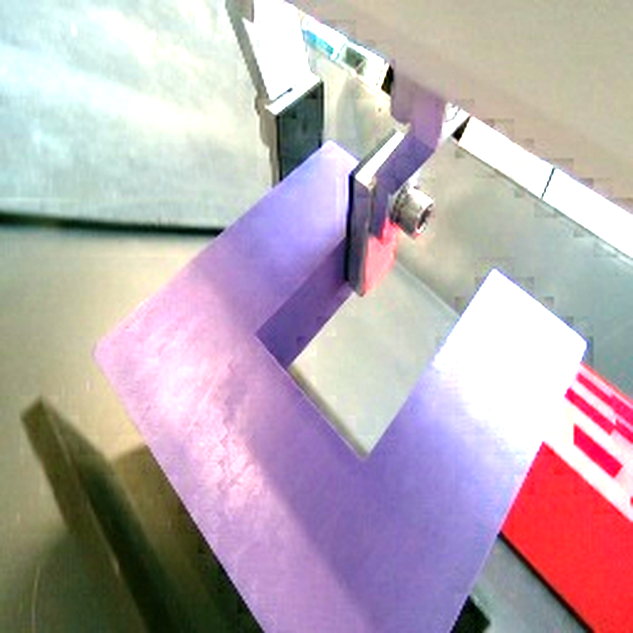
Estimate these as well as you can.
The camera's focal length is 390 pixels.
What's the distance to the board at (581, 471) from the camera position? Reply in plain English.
Looks like 20.6 centimeters.
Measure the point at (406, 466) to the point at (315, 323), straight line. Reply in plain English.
About 8.3 centimeters.
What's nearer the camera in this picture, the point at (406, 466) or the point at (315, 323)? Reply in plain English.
The point at (406, 466) is in front.
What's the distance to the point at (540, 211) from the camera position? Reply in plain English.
The depth is 48.1 centimeters.
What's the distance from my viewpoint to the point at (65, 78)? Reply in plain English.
Close to 25.2 centimeters.
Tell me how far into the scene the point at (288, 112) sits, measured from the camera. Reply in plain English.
Close to 19.2 centimeters.
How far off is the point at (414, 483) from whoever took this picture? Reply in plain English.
The depth is 13.7 centimeters.
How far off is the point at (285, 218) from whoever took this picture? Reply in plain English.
It's about 19.3 centimeters away.
